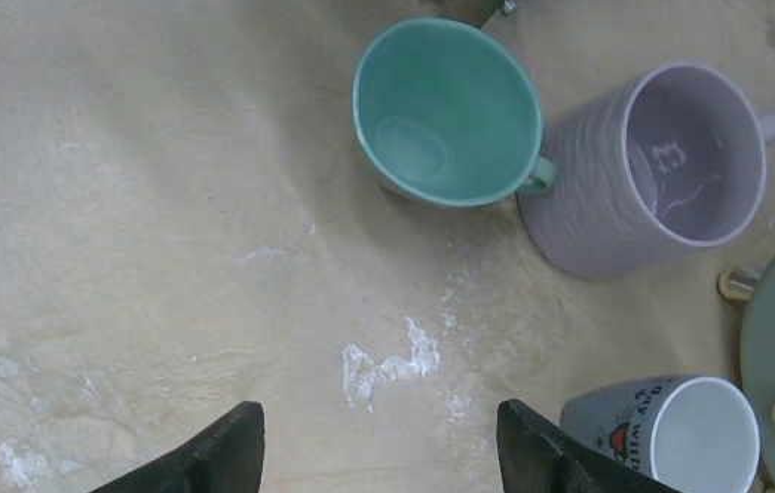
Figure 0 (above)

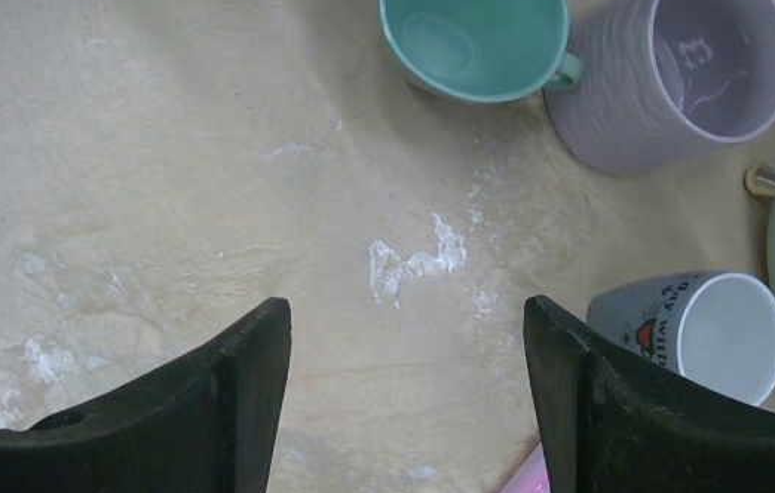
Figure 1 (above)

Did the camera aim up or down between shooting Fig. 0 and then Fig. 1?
down
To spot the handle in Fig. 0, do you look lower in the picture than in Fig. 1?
yes
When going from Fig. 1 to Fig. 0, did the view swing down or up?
up
